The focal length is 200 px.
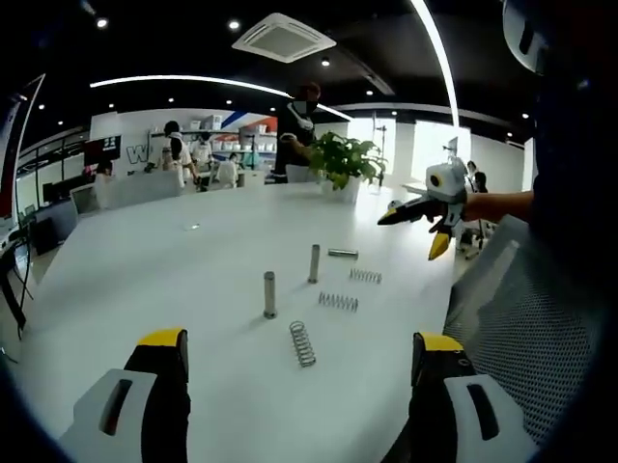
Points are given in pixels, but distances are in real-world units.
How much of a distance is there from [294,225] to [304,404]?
1.584ft

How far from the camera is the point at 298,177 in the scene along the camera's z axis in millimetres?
1576

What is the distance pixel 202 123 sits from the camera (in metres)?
4.120

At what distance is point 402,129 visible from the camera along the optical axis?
15.261 feet

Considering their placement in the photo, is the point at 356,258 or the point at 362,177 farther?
the point at 362,177

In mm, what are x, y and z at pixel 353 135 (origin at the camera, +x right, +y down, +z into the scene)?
(1475, -3190, 5593)

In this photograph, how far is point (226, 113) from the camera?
170.09 inches

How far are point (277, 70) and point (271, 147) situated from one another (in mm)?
2251

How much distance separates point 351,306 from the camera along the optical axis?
0.842 feet

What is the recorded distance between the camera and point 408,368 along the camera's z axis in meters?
0.156

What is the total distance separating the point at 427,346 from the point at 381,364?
0.391 ft

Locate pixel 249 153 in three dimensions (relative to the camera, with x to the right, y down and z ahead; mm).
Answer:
(-1178, -1787, 3905)

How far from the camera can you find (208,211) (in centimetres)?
67.4

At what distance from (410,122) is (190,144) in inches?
226.66

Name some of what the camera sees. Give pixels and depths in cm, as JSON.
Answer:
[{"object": "leafy green plant", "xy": [343, 159], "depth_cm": 83.4}]

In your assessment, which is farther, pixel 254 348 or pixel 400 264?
pixel 400 264

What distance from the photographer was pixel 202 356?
0.159 metres

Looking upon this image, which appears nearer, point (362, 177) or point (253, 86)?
point (362, 177)
